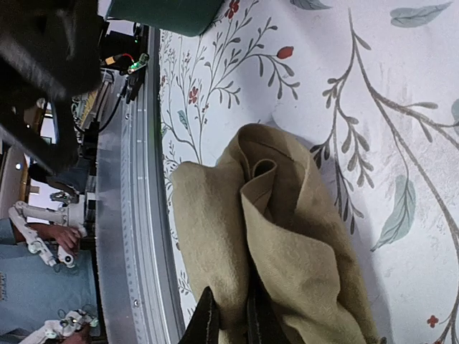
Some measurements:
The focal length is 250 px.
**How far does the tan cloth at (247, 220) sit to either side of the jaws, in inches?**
0.2 inches to the right.

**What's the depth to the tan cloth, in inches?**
Approximately 3.4 inches.

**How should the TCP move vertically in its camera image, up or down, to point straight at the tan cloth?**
Up.

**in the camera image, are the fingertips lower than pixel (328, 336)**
No.

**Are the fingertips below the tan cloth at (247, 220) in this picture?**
Yes.

